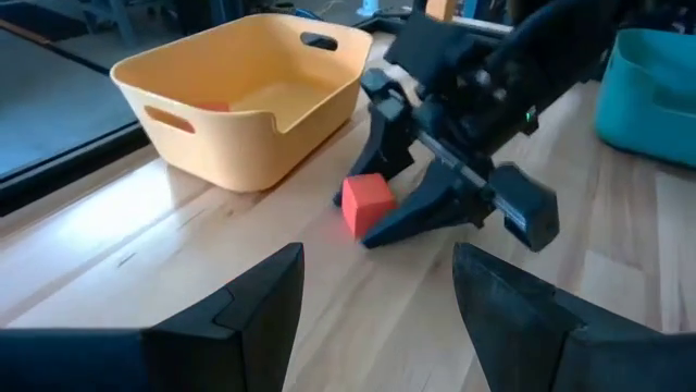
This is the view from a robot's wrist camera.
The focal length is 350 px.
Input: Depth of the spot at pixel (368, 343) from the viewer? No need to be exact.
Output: 19 cm
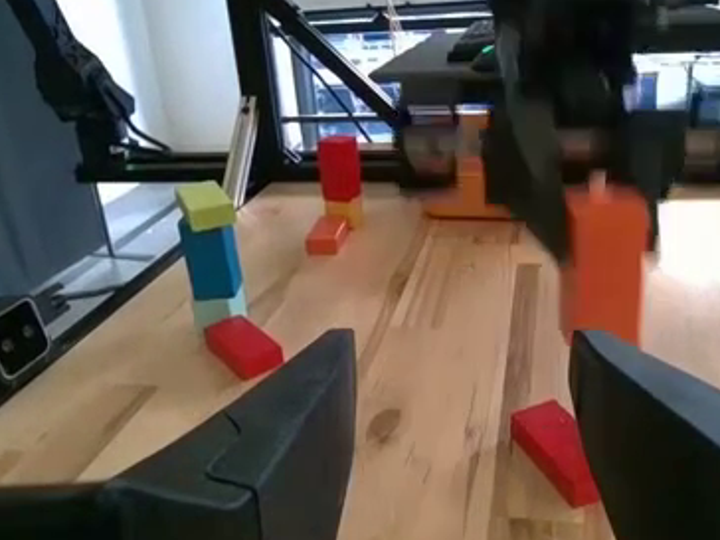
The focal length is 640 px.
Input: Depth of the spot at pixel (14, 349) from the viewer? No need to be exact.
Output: 44 cm
